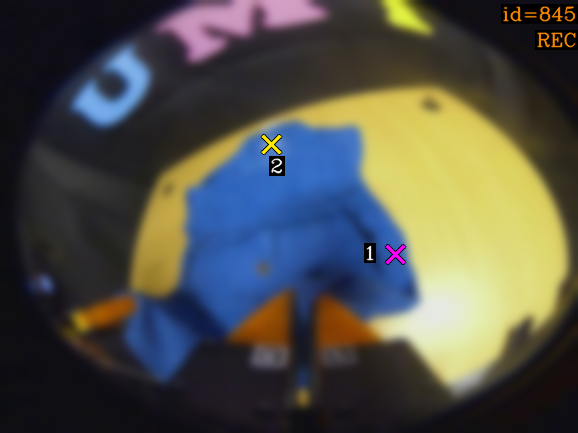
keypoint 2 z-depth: 0.447m
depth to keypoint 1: 0.203m
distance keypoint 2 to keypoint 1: 0.391m
